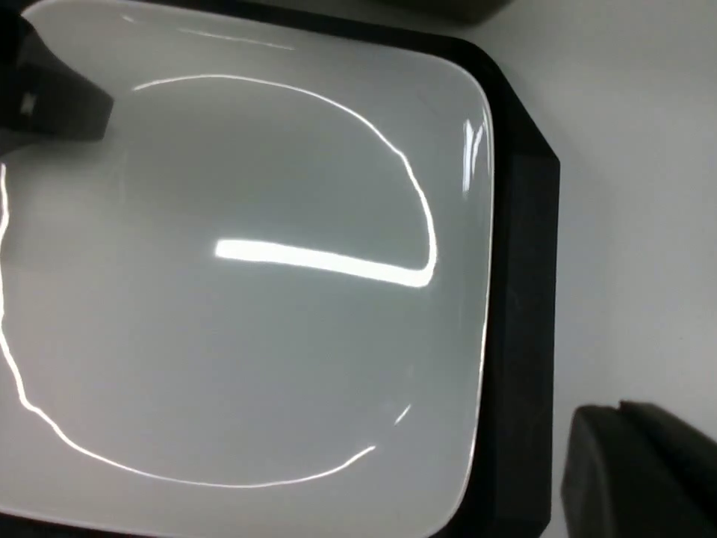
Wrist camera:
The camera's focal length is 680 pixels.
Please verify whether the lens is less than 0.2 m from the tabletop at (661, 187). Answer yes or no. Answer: no
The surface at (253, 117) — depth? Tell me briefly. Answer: About 0.352 m.
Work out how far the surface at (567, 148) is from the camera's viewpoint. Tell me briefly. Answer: Roughly 0.379 m.
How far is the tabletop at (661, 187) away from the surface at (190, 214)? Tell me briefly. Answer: Looks like 0.259 m.
